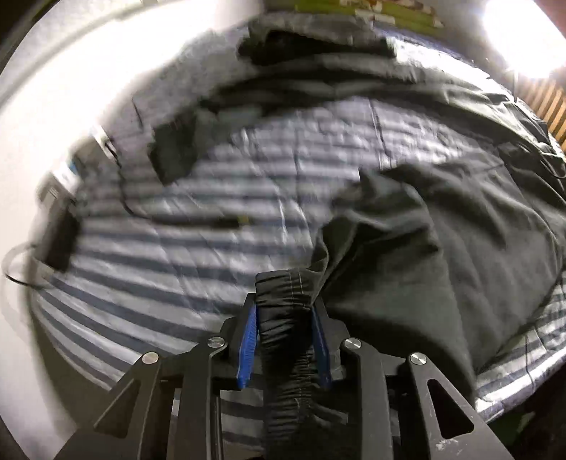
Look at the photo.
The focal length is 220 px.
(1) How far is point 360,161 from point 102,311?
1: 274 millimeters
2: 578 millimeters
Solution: 1
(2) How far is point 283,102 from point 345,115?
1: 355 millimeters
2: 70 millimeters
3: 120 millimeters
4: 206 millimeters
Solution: 2
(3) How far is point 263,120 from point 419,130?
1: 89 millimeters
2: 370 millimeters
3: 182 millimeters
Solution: 3
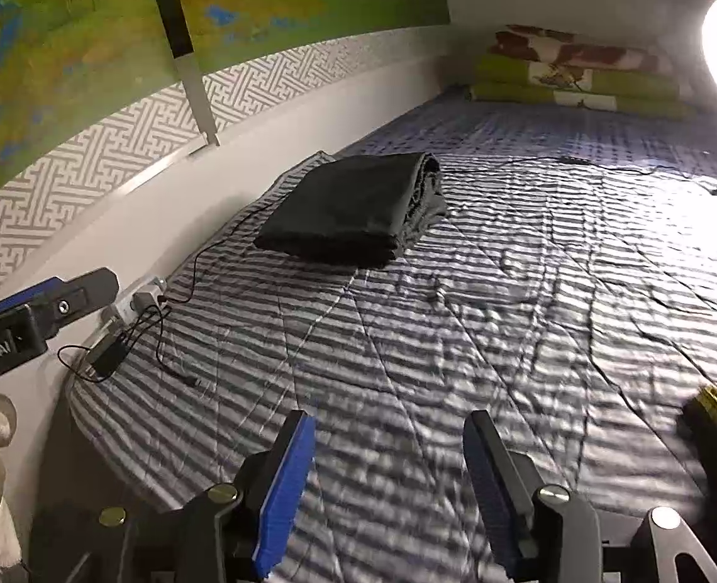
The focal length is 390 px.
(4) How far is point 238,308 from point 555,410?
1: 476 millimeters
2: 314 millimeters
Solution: 1
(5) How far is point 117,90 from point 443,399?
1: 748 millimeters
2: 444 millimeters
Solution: 1
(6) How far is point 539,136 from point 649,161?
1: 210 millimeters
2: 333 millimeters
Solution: 2
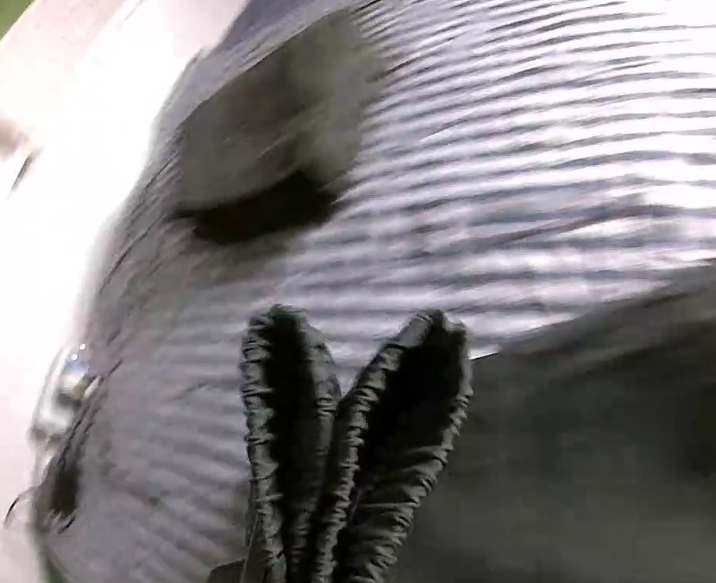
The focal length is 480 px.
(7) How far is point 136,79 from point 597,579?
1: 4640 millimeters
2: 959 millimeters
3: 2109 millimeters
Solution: 2
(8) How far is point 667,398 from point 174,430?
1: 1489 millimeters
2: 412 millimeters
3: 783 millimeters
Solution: 2
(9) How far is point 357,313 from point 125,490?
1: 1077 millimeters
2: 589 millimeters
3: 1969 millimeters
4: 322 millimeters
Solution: 4
